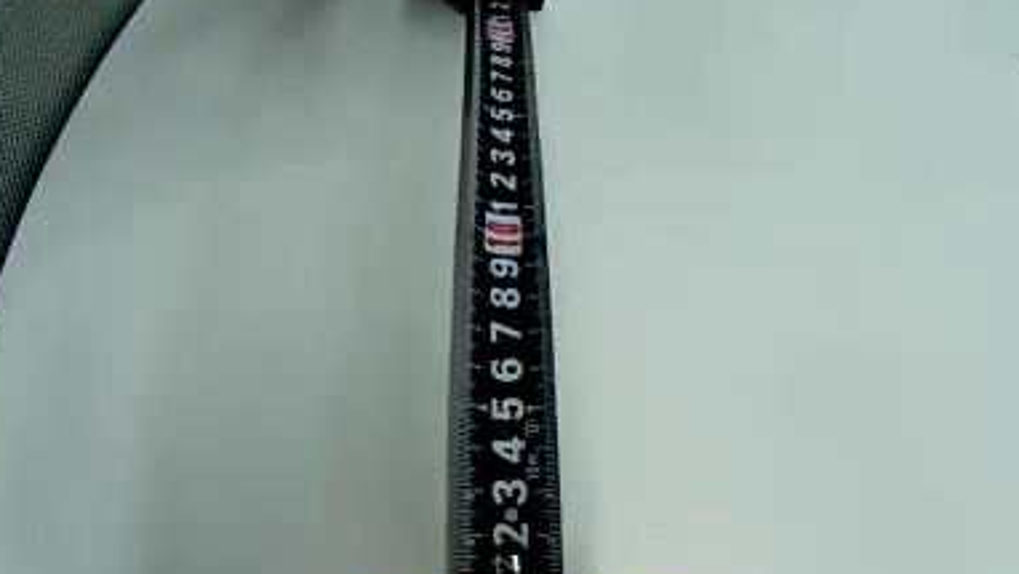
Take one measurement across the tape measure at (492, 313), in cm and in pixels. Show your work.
Actual span ≈ 2.3 cm
Endpoints: (457, 313), (550, 313)
Apparent span = 550 - 457 = 93 px
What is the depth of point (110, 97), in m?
0.22
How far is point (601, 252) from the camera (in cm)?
16.5
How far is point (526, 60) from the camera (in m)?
0.19
